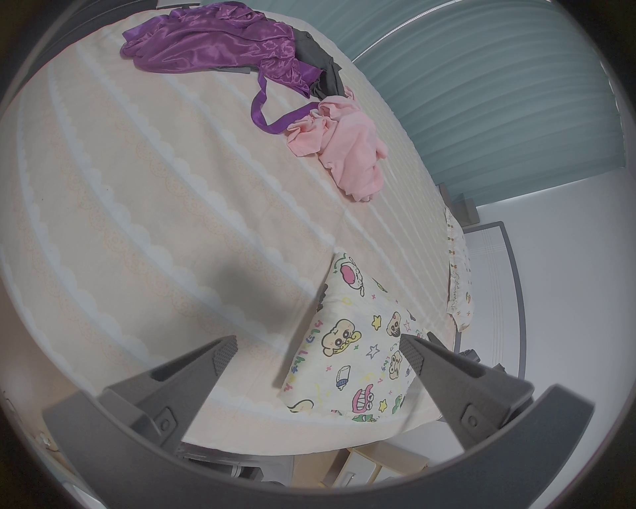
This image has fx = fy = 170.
**Depth of the spot at 351,188 from the viewer? I need it in inches.**
11.0

**How distant is the spot at 306,136 from the spot at 310,186? I need it in inches.**
3.3

**Is the spot at 306,136 more remote from the camera than the spot at 167,190?**
Yep.

**What's the camera's distance to the spot at 350,388? I need it in inches.**
7.1

**What's the as-the-crow-flies distance from the spot at 351,188 to the spot at 167,190? I need it in inches.**
10.2

**Give the depth of the spot at 333,308 relative to the camera. I need it in inches.**
7.4

**Is it more than 4.5 inches from the camera to the spot at 365,135?**
Yep.

